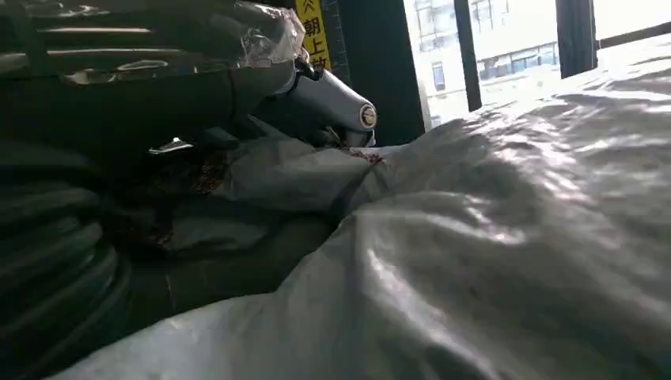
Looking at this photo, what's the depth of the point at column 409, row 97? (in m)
0.254

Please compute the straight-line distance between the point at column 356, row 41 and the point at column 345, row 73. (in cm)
2.5

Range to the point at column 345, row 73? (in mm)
271

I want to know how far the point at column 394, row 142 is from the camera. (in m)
0.267

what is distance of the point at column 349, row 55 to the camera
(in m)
0.266

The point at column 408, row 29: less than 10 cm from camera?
No.

